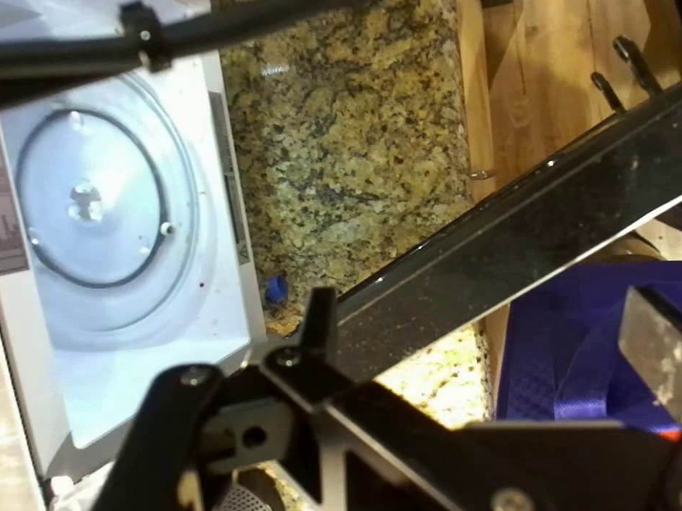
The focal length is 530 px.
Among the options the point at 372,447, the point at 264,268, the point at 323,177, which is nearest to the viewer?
the point at 372,447

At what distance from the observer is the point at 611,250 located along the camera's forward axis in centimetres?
103.5

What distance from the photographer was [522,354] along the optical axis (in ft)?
1.49

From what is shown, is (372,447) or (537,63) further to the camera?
(537,63)

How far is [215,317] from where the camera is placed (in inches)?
20.69

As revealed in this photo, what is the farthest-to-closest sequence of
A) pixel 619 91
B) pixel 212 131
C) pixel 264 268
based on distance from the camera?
1. pixel 619 91
2. pixel 264 268
3. pixel 212 131

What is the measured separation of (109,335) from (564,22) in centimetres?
113.1

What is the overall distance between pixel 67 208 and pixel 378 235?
30.8cm

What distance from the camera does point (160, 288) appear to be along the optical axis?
53.7 cm

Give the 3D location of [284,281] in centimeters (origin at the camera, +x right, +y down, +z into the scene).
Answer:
(-5.8, 2.7, 55.7)

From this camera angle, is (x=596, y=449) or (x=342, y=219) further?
(x=342, y=219)

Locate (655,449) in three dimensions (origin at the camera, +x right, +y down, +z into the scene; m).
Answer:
(0.054, 0.033, 0.087)

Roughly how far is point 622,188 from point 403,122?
33.0 centimetres

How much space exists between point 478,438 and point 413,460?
18 millimetres

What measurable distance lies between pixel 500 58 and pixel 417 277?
3.874ft

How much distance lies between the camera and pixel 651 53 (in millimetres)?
1114

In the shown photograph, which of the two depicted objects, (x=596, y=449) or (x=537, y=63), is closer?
(x=596, y=449)

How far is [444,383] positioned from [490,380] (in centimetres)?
4.5

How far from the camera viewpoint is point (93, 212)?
1.776 ft

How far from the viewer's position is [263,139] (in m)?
0.54

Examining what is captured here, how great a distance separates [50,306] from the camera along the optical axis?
57.5cm

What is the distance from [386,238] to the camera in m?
0.51

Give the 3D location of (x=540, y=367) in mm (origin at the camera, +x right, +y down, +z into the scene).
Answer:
(164, 92, 425)
